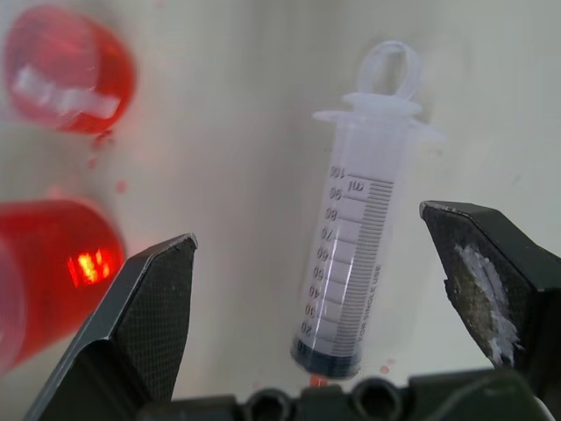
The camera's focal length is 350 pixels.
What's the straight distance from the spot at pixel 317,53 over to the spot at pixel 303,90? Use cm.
1.8 centimetres
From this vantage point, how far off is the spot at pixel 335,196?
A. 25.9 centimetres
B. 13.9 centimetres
B.
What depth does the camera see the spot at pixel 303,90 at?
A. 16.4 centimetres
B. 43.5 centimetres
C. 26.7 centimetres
A.
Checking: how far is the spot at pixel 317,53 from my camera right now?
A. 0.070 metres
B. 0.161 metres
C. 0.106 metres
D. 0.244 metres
B.
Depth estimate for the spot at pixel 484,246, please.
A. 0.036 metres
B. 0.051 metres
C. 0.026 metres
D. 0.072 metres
D.
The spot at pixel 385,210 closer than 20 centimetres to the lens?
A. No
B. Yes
B.
